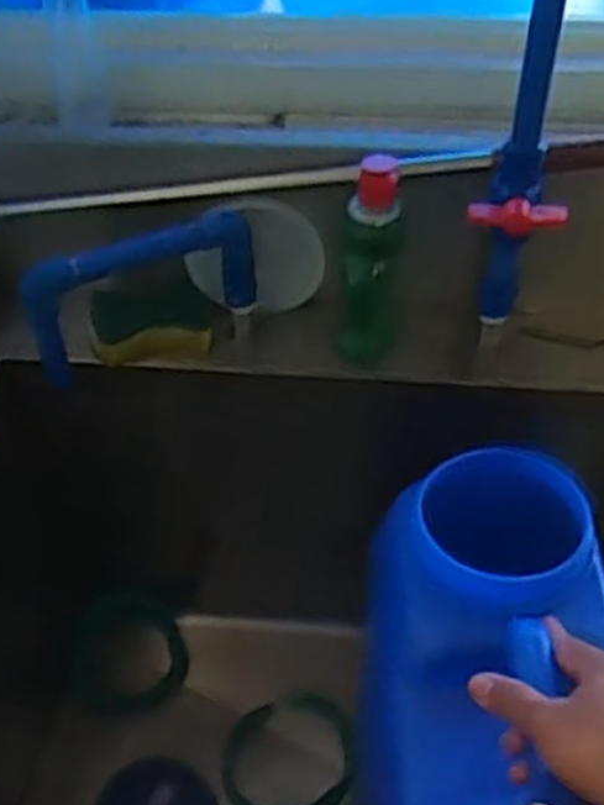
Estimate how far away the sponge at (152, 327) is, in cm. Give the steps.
Endpoints: (90, 322), (215, 313)
Physical size ≈ 10.4 cm
Size in the image = √((215 - 90)² + (322 - 313)²) = 125 px
Focal length ≈ 950 px
Distance from the camera = focal length × physical size / size in the image = 950 × 10.4 / 125 = 79.0 cm
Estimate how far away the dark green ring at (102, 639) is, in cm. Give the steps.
Endpoints: (126, 592), (126, 716)
Physical size ≈ 13.4 cm
Size in the image = 716 - 592 = 124 px
Distance from the camera = focal length × physical size / size in the image = 950 × 13.4 / 124 = 102.7 cm
